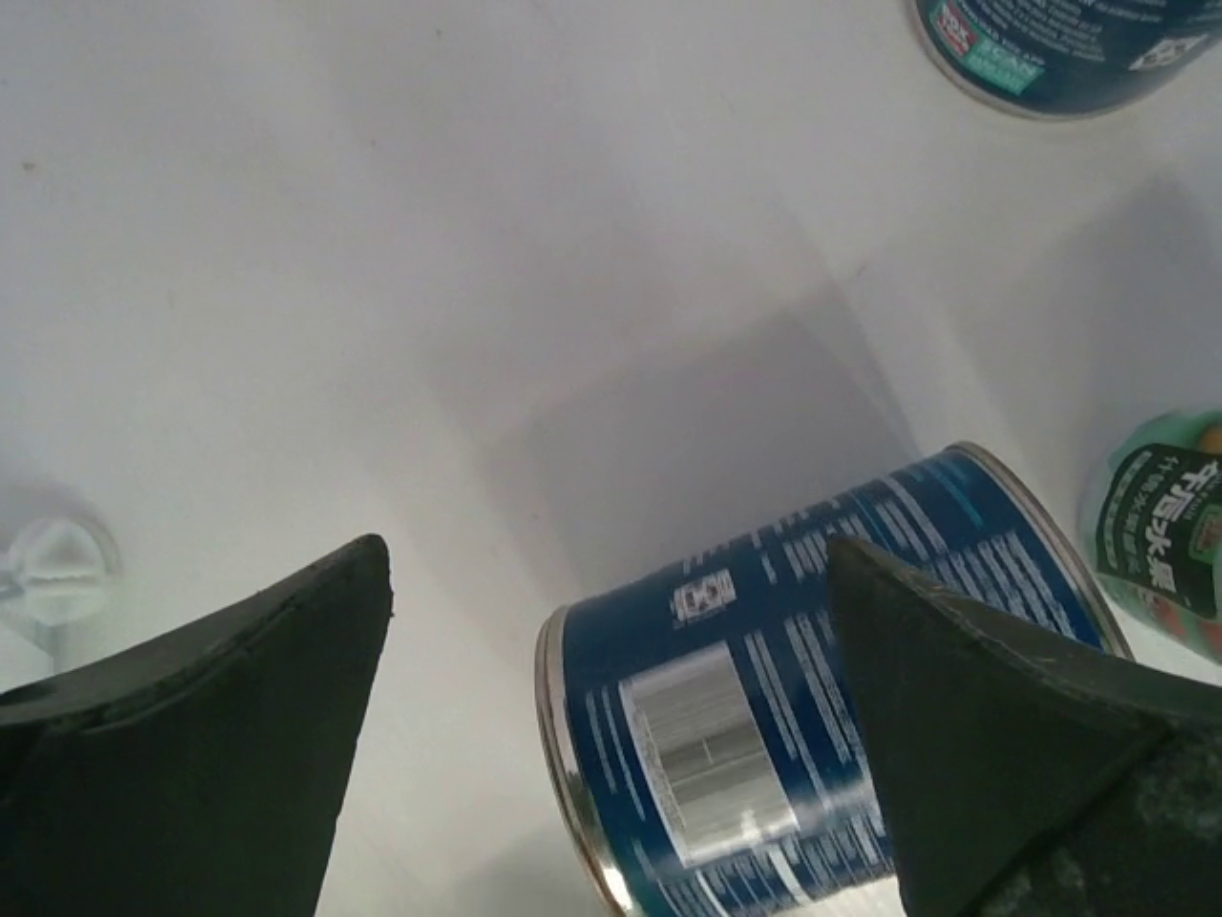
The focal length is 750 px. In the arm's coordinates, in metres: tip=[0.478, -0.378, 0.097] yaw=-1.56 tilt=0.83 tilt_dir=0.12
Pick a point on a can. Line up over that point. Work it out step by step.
Can: pixel (821, 688)
Where the gripper would land: (639, 506)
Offset right in the picture ≈ 0.042 m
Offset up in the picture ≈ -0.024 m
Picture right, in the arm's axes = (cos(yaw), sin(yaw)) = (cos(-1.56), sin(-1.56)) = (0.011, -1.000)
Picture up, in the arm's axes = (-sin(yaw), cos(yaw)) = (1.000, 0.011)
Move = offset right × picture right + offset up × picture up = 0.042 × (0.011, -1.000) + (-0.024) × (1.000, 0.011) = (-0.024, -0.042) m
Goal = tip + move = (0.478, -0.378) + (-0.024, -0.042) = (0.454, -0.420) m
Length of the move = √((-0.024)² + (-0.042)²) = 0.048 m
Already lined up (within 0.02 m)? 0.048 ≥ 0.02, so no
